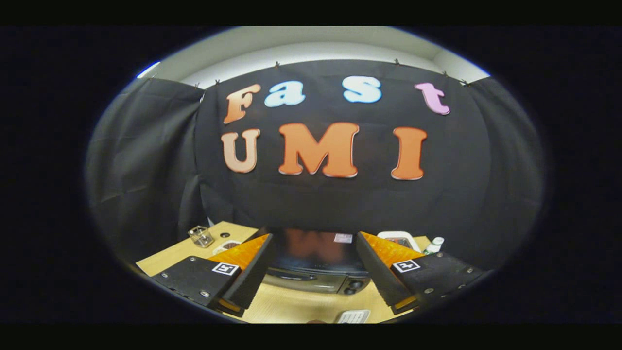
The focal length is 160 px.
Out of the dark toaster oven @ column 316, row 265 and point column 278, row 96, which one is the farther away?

Point column 278, row 96

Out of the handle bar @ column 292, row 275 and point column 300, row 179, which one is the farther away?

Point column 300, row 179

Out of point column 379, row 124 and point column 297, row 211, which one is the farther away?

Point column 297, row 211

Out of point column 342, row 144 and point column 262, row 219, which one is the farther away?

Point column 262, row 219

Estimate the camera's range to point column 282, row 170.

~765 millimeters

